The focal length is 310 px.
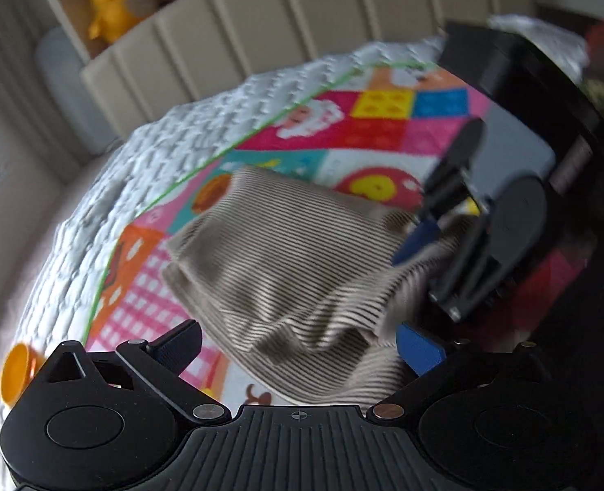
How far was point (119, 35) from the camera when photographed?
0.75m

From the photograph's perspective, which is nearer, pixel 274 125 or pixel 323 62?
pixel 274 125

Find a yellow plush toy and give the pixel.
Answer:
[113, 8]

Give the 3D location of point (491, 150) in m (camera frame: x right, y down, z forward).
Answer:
(0.112, -0.056, 0.150)

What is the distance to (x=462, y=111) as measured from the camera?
38.9cm

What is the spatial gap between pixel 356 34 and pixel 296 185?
613 mm

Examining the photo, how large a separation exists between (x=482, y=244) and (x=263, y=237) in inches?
8.06

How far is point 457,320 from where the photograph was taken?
13.9cm

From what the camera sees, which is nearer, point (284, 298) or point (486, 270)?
point (486, 270)

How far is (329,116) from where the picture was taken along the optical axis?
0.49 m

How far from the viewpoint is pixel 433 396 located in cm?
6.5

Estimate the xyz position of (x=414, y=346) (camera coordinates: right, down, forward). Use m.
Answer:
(0.046, 0.041, 0.114)

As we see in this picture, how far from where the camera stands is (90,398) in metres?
0.05

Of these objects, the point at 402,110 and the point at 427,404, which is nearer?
the point at 427,404

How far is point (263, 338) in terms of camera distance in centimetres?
23.3

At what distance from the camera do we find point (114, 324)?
0.34 meters

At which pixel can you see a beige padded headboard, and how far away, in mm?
(297,40), 686 mm

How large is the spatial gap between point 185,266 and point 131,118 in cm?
86.9

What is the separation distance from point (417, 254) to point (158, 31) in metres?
0.91
